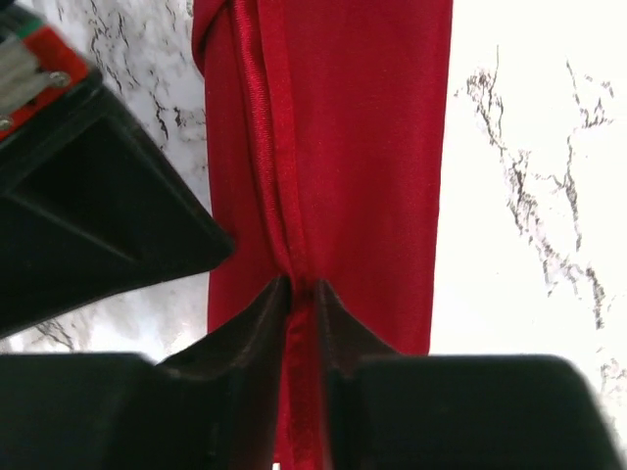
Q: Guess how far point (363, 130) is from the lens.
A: 6in
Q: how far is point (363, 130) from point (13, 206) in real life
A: 4in
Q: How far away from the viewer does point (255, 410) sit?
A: 3in
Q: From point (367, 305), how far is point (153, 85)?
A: 5in
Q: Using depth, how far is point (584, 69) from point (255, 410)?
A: 6in
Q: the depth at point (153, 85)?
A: 6in
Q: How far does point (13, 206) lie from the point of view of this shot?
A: 3in
